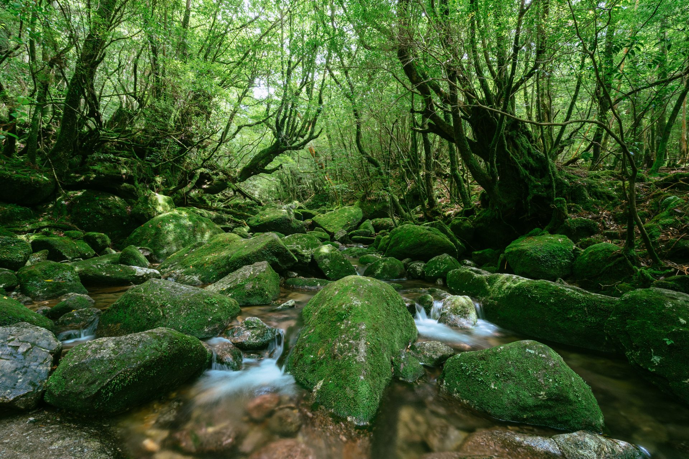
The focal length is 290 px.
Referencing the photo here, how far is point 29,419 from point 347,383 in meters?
2.40

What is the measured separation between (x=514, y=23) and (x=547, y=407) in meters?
6.61

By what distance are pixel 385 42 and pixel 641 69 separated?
4994mm

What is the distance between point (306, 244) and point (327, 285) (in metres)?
4.83

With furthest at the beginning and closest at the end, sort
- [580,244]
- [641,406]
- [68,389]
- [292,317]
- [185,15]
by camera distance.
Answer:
[185,15] → [580,244] → [292,317] → [641,406] → [68,389]

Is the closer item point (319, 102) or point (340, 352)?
point (340, 352)

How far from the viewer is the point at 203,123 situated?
10.7 m

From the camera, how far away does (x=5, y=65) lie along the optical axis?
7.57 metres

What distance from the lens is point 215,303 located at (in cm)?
412

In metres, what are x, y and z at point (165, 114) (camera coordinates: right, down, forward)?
(-6.16, -3.96, 9.98)

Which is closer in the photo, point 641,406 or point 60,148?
point 641,406

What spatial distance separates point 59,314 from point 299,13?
13158mm

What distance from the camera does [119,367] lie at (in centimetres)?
239

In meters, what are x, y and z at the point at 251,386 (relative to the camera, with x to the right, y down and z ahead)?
(-0.99, 1.67, 3.09)

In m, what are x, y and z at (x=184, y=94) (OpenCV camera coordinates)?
(-5.52, -4.67, 10.01)

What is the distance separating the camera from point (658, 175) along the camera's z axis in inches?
303

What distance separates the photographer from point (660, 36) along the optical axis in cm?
597

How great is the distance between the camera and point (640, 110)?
660cm

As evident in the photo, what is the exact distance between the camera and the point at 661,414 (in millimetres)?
2709

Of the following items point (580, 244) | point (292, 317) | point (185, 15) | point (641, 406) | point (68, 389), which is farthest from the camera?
point (185, 15)

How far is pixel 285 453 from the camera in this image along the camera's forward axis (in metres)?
2.26

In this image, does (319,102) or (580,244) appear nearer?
(580,244)

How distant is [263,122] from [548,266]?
460 inches
